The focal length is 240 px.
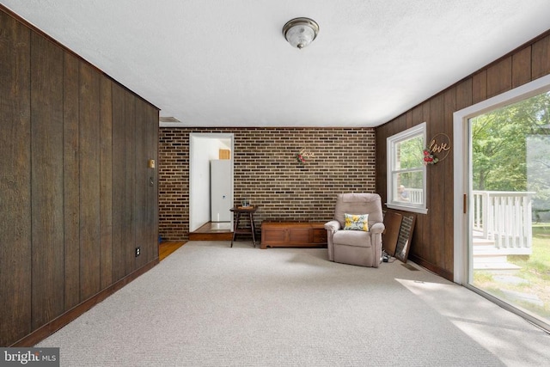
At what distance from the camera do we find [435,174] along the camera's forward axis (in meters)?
3.15

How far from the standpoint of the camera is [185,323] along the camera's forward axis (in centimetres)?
196

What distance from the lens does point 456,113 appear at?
2738mm

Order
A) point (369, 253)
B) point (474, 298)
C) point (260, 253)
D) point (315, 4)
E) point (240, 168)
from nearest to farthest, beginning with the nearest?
point (315, 4), point (474, 298), point (369, 253), point (260, 253), point (240, 168)

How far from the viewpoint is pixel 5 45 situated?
5.04 ft

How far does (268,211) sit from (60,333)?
347 cm

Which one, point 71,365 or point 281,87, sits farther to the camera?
point 281,87

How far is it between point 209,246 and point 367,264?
2806mm

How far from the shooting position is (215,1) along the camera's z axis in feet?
4.79

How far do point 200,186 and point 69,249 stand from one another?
3.67 metres

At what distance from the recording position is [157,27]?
1.70 meters

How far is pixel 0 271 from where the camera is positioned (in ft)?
4.87

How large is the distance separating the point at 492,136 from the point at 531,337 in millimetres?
1900

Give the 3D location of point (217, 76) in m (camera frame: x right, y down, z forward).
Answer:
(-0.61, -1.14, 2.53)

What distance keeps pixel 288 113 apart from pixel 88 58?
2.57m

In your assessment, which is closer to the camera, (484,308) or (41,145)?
(41,145)

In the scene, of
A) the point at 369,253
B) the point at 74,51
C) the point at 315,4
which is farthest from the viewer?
the point at 369,253

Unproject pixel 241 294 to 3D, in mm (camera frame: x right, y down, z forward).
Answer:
(-358, 1169, 2490)

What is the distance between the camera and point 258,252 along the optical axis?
4098mm

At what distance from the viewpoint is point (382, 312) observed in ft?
7.01

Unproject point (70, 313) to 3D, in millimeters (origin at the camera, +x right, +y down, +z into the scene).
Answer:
(-1726, 1093, 1989)

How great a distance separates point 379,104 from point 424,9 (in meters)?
1.97

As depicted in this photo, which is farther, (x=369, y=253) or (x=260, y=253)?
(x=260, y=253)
